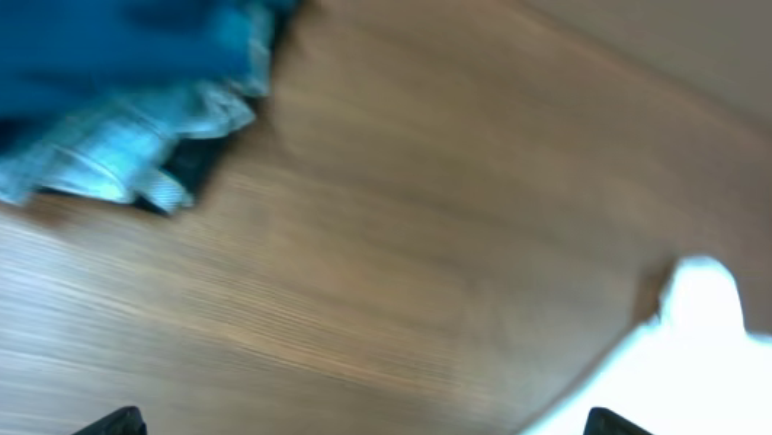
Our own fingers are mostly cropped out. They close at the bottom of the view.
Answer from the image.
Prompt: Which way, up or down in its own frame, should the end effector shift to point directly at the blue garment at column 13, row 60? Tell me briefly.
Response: Go up.

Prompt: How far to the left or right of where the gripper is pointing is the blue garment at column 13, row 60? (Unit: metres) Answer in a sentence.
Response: The horizontal offset in the image from the tool tip to the blue garment at column 13, row 60 is 0.163 metres to the left.

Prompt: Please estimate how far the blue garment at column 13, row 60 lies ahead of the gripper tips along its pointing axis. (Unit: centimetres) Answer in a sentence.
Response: Only counting the approach direction, the blue garment at column 13, row 60 is forward of the fingertip plane by 16.3 centimetres.

